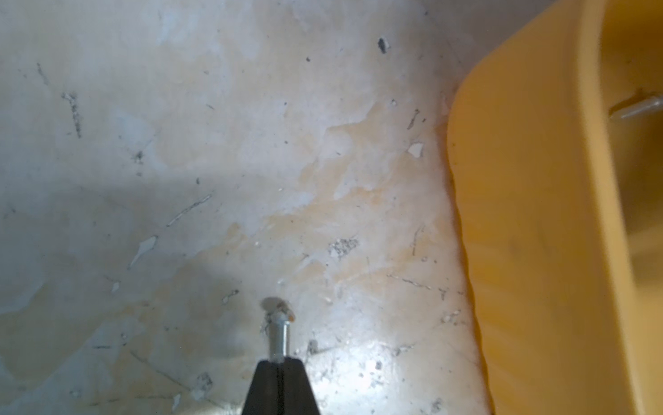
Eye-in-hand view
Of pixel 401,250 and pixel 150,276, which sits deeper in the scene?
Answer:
pixel 401,250
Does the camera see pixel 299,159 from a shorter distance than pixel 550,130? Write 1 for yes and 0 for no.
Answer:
0
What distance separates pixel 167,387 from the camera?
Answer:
10.7 cm
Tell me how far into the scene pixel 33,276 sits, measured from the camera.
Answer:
9.5 cm
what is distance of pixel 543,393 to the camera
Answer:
11.1 cm
